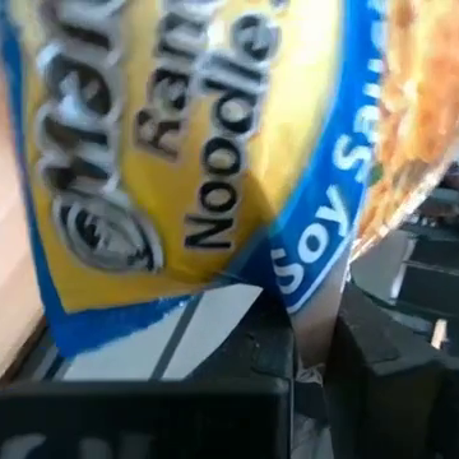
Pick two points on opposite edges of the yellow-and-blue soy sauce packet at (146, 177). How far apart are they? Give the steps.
True span ≈ 6.0 cm
Endpoints: (22, 177), (366, 177)
Apparent span = 366 - 22 = 344 px
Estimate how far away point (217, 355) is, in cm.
6.5
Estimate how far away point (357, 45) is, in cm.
6.8
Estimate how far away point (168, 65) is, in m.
0.063
